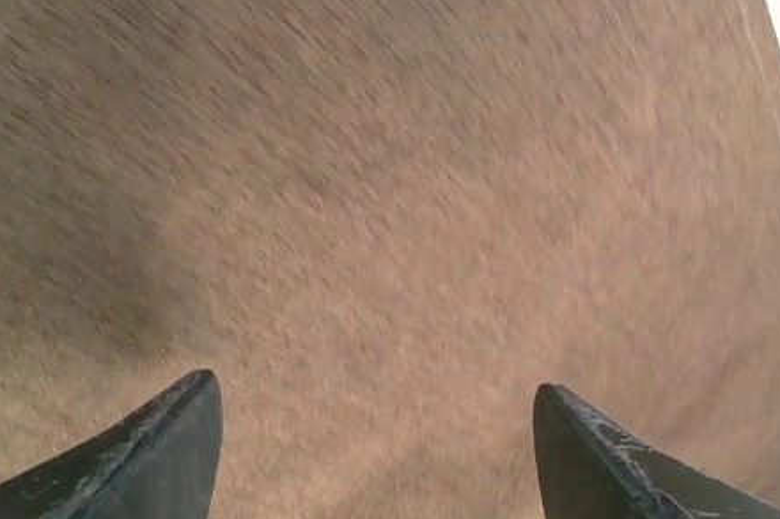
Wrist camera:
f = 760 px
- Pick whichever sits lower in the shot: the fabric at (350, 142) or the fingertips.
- The fingertips are lower in the shot.
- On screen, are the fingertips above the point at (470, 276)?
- No.
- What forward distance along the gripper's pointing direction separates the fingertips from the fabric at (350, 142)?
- Around 4.4 cm forward.
